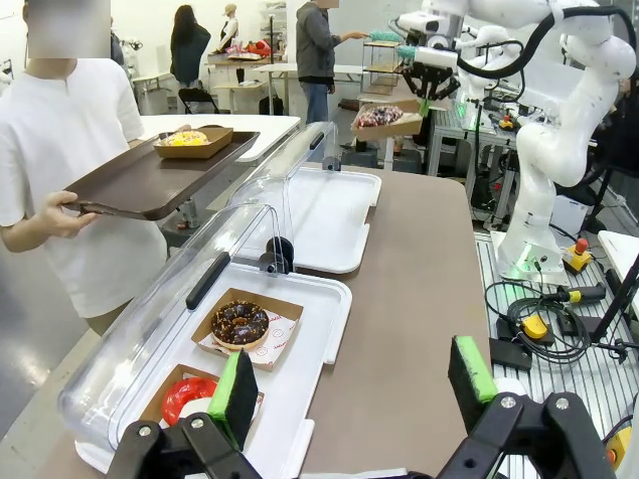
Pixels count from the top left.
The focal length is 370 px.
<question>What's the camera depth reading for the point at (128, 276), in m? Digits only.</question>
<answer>0.737</answer>
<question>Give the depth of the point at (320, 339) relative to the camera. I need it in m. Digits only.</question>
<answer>0.566</answer>
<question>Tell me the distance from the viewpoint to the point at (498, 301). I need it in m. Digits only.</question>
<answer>0.855</answer>
